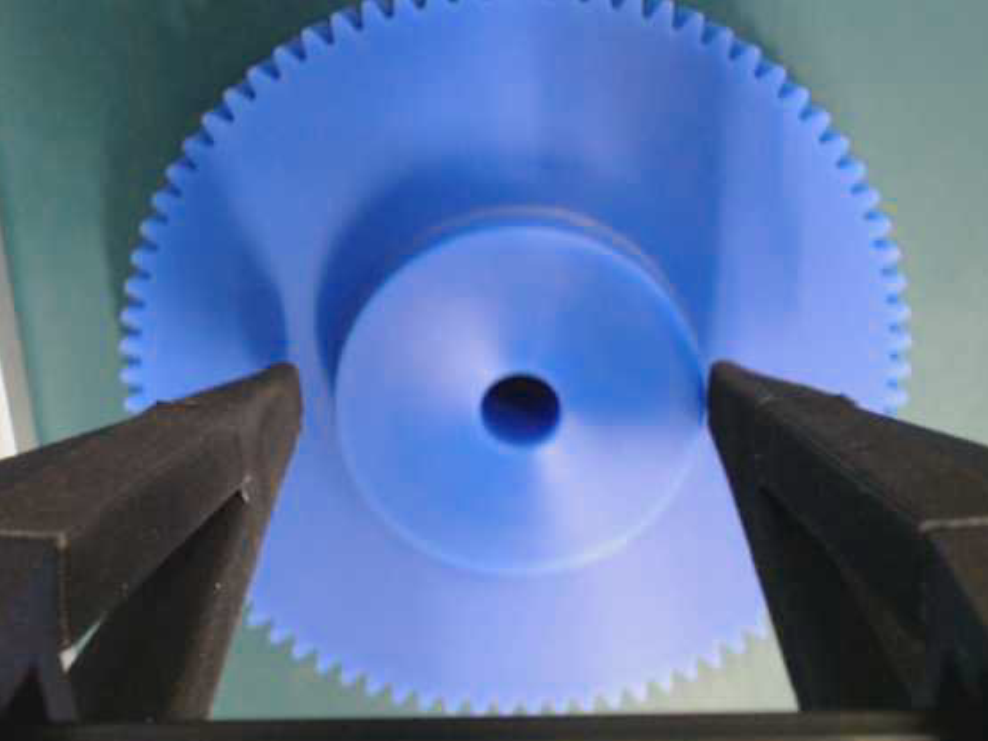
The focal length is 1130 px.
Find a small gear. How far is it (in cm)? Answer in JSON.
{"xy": [520, 162], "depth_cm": 16.5}
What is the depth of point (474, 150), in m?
0.164
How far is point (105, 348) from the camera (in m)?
0.192
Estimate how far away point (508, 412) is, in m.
0.175
